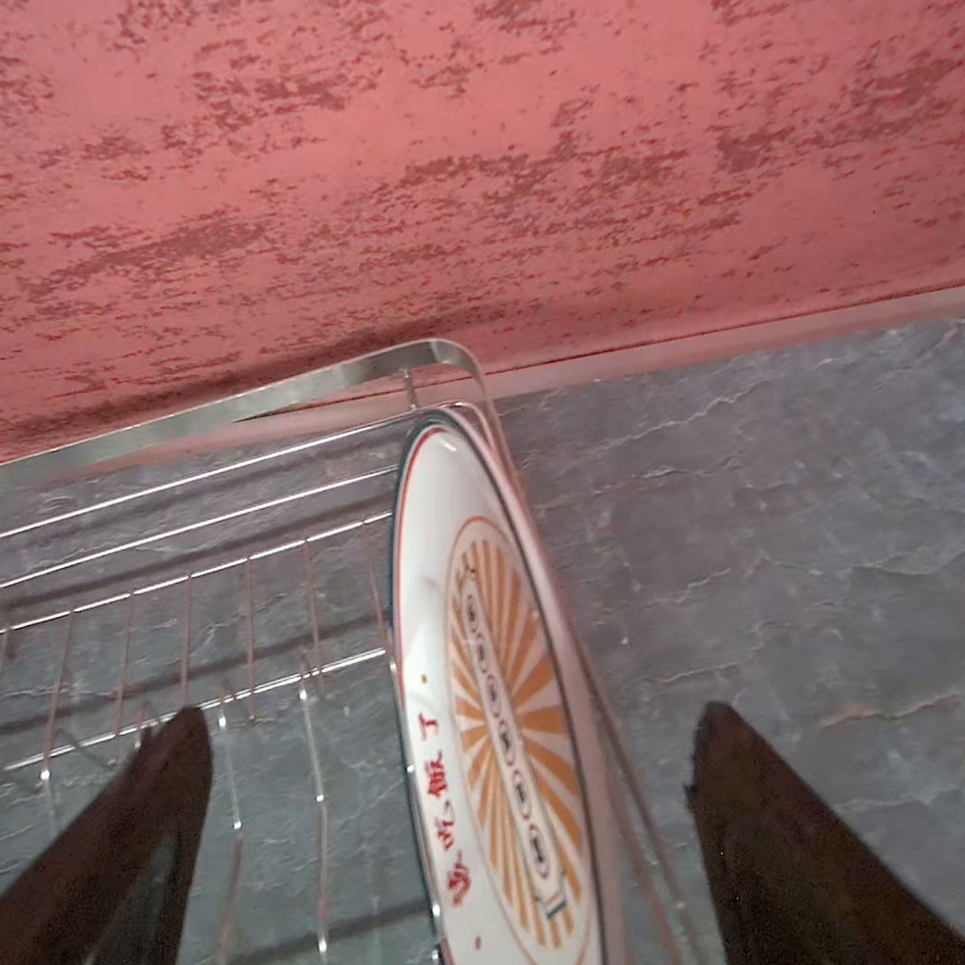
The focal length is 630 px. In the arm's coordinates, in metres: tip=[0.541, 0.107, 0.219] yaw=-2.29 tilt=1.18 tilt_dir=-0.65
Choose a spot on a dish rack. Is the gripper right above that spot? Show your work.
Dish rack: at (6, 620)
Where the gripper would land: (506, 854)
Offset right in the picture: about -0.272 m
Offset up in the picture: about 0.110 m
Picture right, in the arm's axes = (cos(yaw), sin(yaw)) = (cos(-2.29), sin(-2.29)) = (-0.659, -0.752)
Picture up, in the arm's axes = (-sin(yaw), cos(yaw)) = (0.752, -0.659)
Move = offset right * picture right + offset up * picture up = -0.272 * (-0.659, -0.752) + 0.110 * (0.752, -0.659) = (0.262, 0.132) m
Target = tip + move = (0.541, 0.107) + (0.262, 0.132) = (0.803, 0.239) m
Distance to move = sqrt(0.262^2 + 0.132^2) = 0.293 m
Lined up (within 0.02 m)? 0.293 >= 0.02, so no
